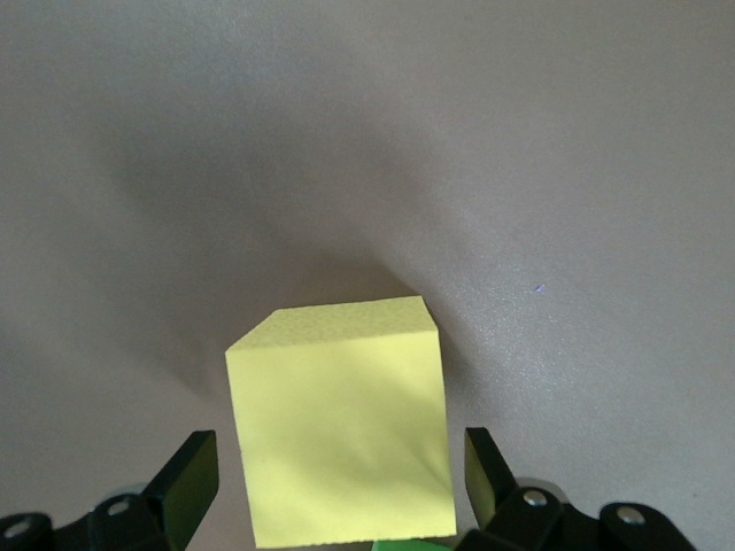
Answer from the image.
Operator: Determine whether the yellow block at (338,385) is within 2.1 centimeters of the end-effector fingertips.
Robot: no
